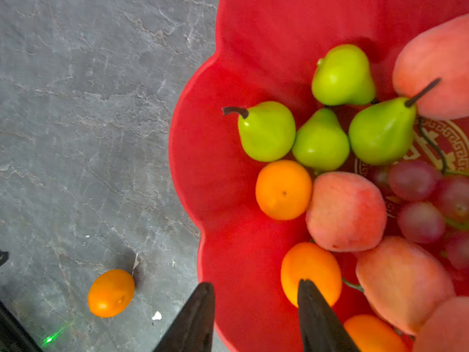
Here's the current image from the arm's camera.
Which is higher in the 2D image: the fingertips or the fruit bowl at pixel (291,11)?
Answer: the fruit bowl at pixel (291,11)
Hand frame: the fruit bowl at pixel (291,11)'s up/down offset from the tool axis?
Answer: 10.1 centimeters up
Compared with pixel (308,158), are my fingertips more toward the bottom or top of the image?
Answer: bottom
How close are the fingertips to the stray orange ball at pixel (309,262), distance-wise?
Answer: about 3.9 centimeters
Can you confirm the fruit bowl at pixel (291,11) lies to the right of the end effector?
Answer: yes
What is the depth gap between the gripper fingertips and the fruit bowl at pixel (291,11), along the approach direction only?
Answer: about 7.8 centimeters
